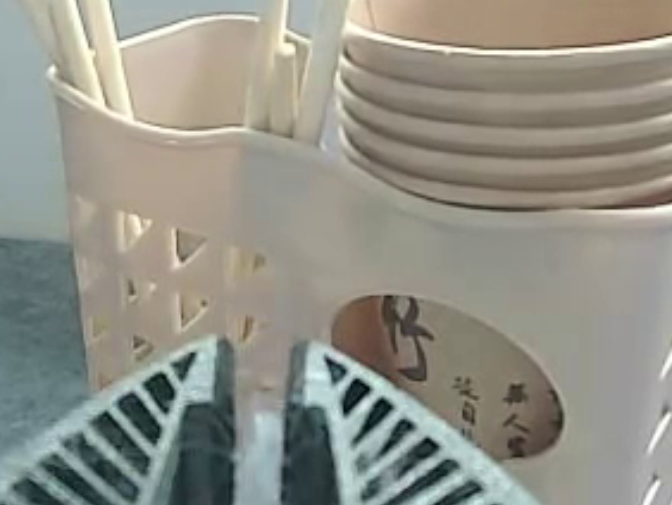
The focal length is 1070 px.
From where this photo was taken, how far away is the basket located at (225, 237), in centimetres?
Estimated at 22.4 centimetres.
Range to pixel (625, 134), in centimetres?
Around 17.6 centimetres.
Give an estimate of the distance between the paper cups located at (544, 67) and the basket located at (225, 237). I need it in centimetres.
Straight line: 8.2 centimetres.
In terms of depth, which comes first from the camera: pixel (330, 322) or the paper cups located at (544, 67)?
Should be the paper cups located at (544, 67).
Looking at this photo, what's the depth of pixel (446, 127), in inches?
Roughly 7.1 inches.
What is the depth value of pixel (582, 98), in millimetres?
Looks like 173 millimetres.
